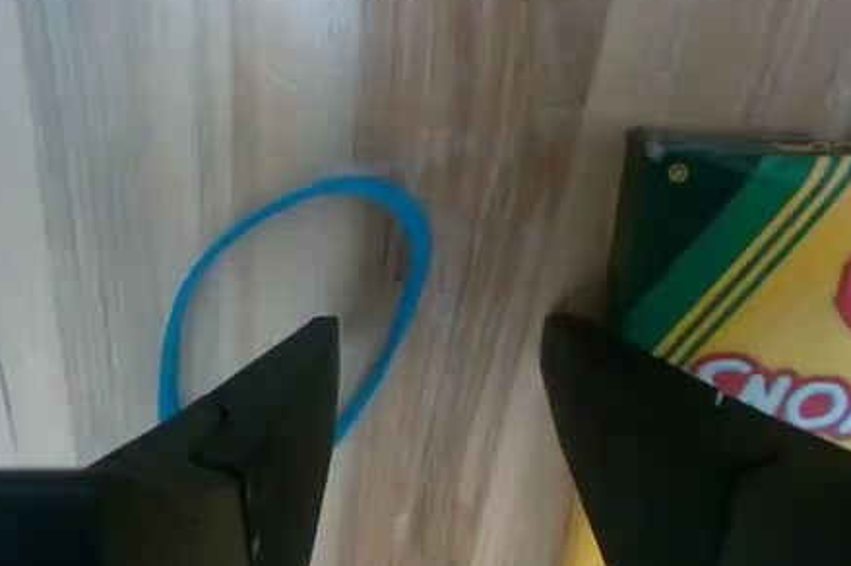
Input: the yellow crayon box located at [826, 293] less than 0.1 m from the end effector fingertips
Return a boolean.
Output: true
